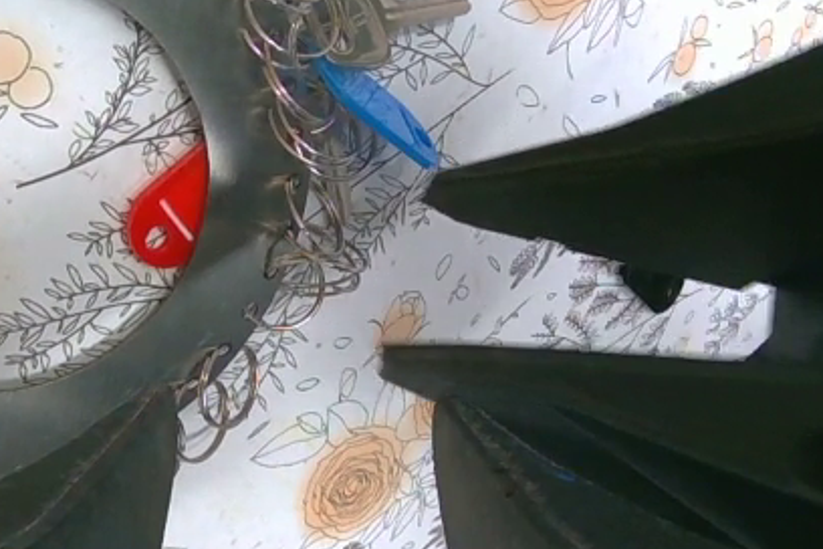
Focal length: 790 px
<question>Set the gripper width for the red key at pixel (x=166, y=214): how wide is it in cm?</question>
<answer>about 1.5cm</answer>
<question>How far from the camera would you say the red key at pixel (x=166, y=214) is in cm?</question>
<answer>about 17.9cm</answer>
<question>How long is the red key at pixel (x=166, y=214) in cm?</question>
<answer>about 2.6cm</answer>
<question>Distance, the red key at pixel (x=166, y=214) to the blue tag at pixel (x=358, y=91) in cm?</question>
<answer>about 5.2cm</answer>
